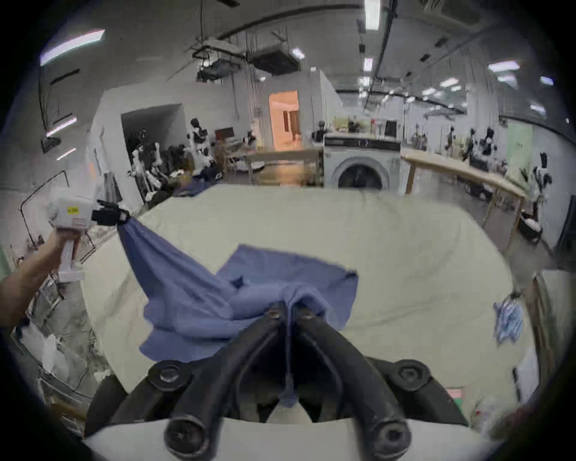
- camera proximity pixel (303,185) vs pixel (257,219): pixel (257,219)
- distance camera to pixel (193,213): 80.6 cm
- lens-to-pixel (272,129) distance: 586.3 cm
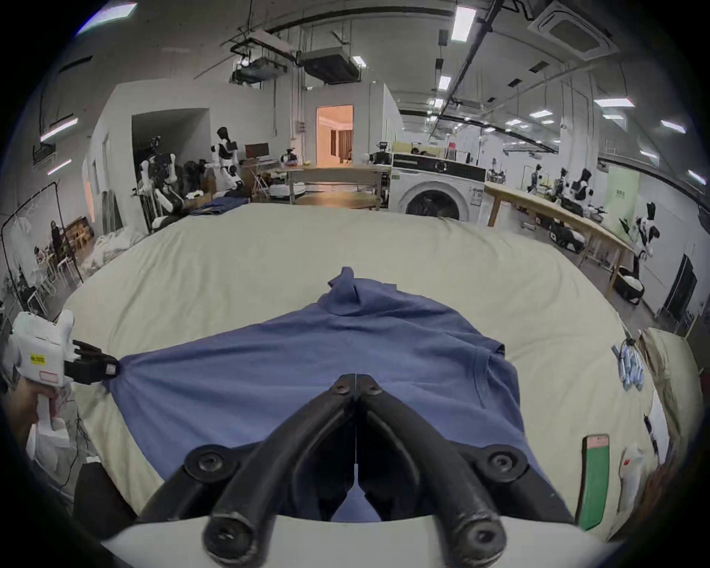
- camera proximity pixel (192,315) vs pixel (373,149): pixel (192,315)
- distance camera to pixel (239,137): 390.0 cm
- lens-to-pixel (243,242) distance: 58.6 cm
